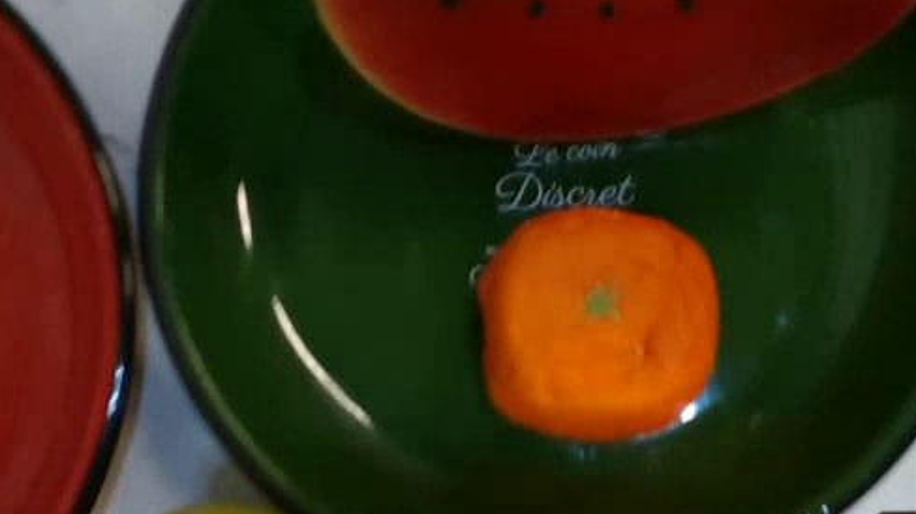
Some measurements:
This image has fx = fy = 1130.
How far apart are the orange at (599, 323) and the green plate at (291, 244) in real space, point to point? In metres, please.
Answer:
0.102 metres
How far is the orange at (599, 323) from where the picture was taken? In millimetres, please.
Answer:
275 millimetres
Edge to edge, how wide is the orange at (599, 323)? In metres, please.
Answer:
0.058 metres
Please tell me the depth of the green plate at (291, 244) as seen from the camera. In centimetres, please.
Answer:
33.2 centimetres
